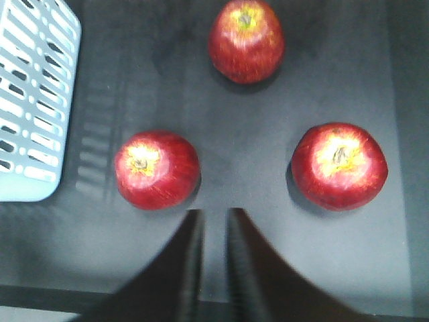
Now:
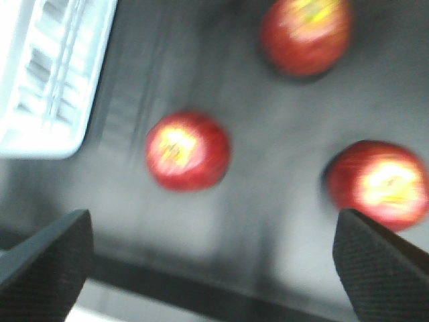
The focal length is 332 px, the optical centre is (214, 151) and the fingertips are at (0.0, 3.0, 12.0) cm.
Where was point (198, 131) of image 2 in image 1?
[159, 143]
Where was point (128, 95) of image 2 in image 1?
[98, 132]
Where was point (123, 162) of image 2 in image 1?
[101, 195]
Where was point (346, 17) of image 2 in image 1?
[275, 20]
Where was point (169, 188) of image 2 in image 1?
[145, 205]
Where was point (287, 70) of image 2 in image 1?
[237, 77]
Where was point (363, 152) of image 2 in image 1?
[313, 133]
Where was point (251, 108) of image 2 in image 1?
[213, 120]
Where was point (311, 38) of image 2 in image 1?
[250, 42]
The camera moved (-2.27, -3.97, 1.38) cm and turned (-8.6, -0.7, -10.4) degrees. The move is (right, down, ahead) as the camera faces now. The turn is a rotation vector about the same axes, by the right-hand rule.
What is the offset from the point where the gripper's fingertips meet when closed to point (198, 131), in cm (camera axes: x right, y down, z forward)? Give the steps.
Match in image 1: (159, 143)
Lens distortion: small
Without the rotation = (159, 143) rotated by (8.6, 0.7, 10.4) degrees = (169, 83)
Parallax in y = 83 - 131 = -48 px
Pixels from centre = 83 - 151 = -68 px
Depth = (focal length * move down - pixels from centre * move ahead) / parallax = (332 * (-3.97) - (-68) * 1.38) / (-48) = (-1318.04 - (-93.84)) / (-48) = -1224.2 / (-48) = 25.5 cm
Right of the camera = (x - centre x) * depth / focal length = (198 - 214) * 25.5 / 332 = -1.2 cm
Down from the camera = (y - centre y) * depth / focal length = (131 - 151) * 25.5 / 332 = -1.5 cm
Offset = (right, down, depth) - fingertips = (-1.2, -1.5, 25.5) - (0.0, 3.0, 12.0) = (-1.2, -4.5, 13.5) cm
Between the fingers? no
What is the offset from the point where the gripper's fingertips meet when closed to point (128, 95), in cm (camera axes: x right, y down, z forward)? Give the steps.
Match in image 1: (98, 132)
Lens distortion: small
Without the rotation = (98, 132) rotated by (8.6, 0.7, 10.4) degrees = (110, 61)
Parallax in y = 61 - 95 = -34 px
Pixels from centre = 61 - 151 = -90 px
Depth = (focal length * move down - pixels from centre * move ahead) / parallax = (332 * (-3.97) - (-90) * 1.38) / (-34) = (-1318.04 - (-124.2)) / (-34) = -1193.84 / (-34) = 35.1 cm
Right of the camera = (x - centre x) * depth / focal length = (128 - 214) * 35.1 / 332 = -9.1 cm
Down from the camera = (y - centre y) * depth / focal length = (95 - 151) * 35.1 / 332 = -5.9 cm
Offset = (right, down, depth) - fingertips = (-9.1, -5.9, 35.1) - (0.0, 3.0, 12.0) = (-9.1, -8.9, 23.1) cm
Between the fingers? no
